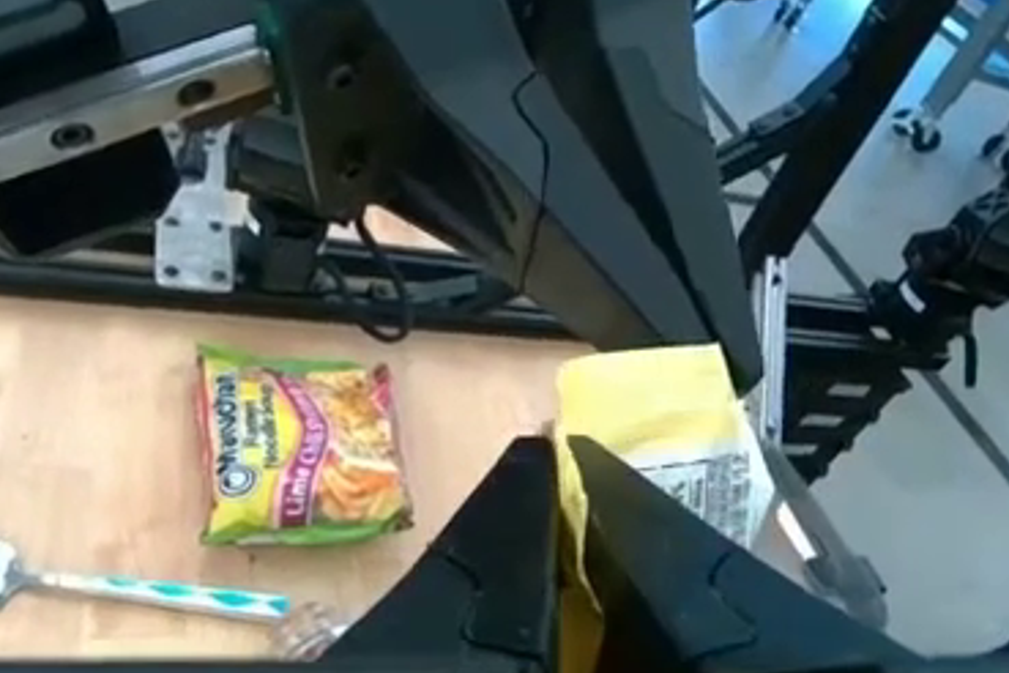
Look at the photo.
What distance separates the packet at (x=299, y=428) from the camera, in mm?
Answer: 502mm
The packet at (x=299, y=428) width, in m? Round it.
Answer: 0.11m
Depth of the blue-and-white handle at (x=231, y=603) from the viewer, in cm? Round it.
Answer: 44cm
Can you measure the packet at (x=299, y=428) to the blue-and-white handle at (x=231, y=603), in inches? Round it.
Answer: 4in
